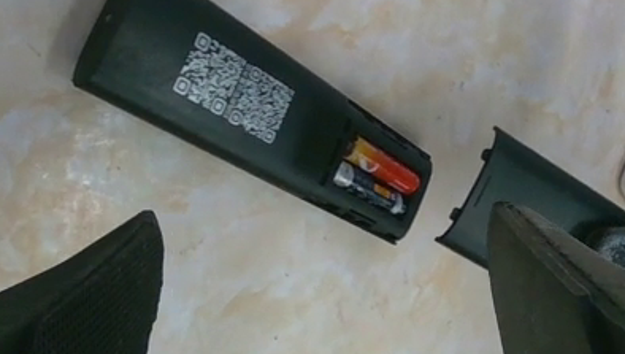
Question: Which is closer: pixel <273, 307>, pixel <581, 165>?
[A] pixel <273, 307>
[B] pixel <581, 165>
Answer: A

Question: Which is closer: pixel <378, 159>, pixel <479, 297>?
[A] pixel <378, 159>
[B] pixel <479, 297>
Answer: A

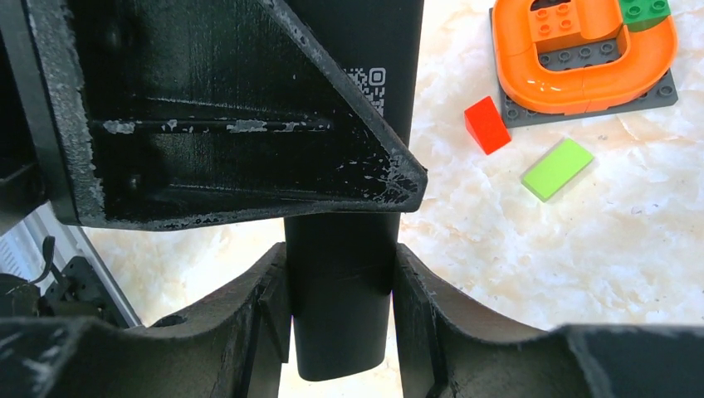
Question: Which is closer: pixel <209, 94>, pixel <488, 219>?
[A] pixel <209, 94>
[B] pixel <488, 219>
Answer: A

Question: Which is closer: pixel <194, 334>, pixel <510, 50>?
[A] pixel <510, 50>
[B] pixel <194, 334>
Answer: B

